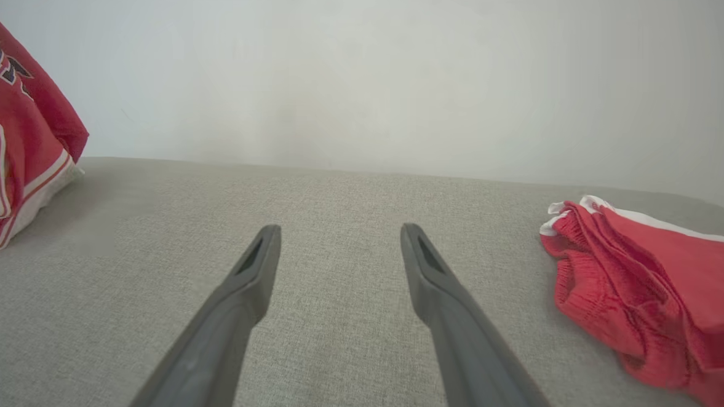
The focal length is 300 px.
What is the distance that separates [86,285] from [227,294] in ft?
0.779

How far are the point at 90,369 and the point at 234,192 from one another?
0.198 m

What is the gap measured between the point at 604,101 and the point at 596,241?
322 millimetres

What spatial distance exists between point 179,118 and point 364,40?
0.390 m

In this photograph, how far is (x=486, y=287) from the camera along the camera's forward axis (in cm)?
21.8

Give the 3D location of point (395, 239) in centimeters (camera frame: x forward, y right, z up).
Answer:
(26.1, 2.8, -3.1)

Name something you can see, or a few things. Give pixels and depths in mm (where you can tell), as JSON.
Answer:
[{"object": "garment", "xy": [11, 121]}, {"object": "tabletop", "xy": [339, 189], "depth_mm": 341}]

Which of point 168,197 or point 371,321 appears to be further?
point 168,197

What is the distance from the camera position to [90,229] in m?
0.280

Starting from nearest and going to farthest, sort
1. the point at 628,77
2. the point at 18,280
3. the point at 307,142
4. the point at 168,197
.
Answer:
the point at 18,280 < the point at 168,197 < the point at 628,77 < the point at 307,142

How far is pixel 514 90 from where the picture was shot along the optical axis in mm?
432

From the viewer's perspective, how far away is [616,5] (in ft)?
1.170

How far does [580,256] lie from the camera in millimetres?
206

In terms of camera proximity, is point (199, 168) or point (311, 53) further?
point (311, 53)

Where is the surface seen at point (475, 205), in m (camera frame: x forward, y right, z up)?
(0.311, 0.115, -0.002)

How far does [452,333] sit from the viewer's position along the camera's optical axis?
2.82 inches

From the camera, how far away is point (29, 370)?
17.0cm

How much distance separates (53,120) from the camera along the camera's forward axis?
0.306 meters
